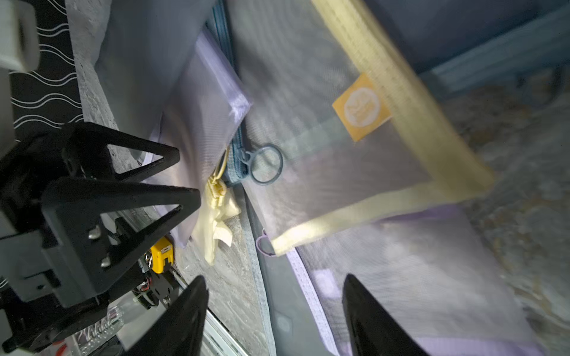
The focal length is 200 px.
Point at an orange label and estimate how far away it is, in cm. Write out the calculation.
Position in the image: (361, 106)
Opposite edges: (348, 89), (375, 129)
Size in pixels = √((375 − 348)² + (129 − 89)²) = 48 px
Physical size ≈ 2.5 cm
Distance = focal length × physical size ÷ size in pixels = 200 × 2.5 ÷ 48 = 10.4 cm
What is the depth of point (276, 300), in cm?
19.5
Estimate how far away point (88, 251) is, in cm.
11.2
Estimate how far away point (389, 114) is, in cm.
10.0
